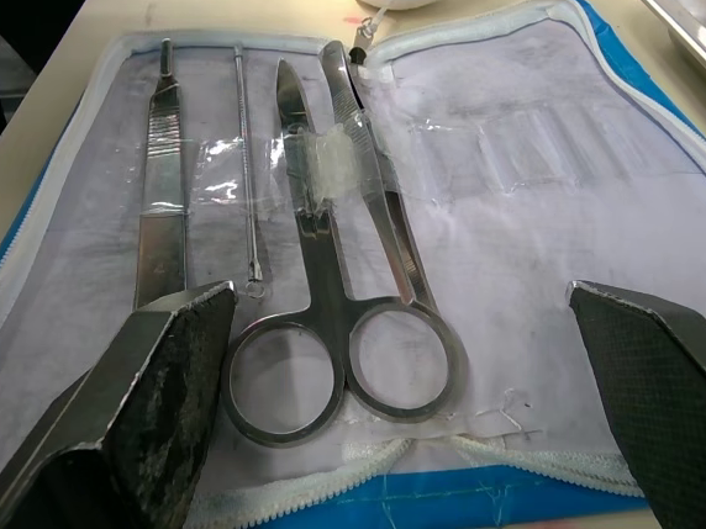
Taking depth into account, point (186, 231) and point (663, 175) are 0.12 m apart.
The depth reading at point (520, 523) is 0.08 m.
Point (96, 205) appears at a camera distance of 0.12 m.
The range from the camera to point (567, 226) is 0.11 m.
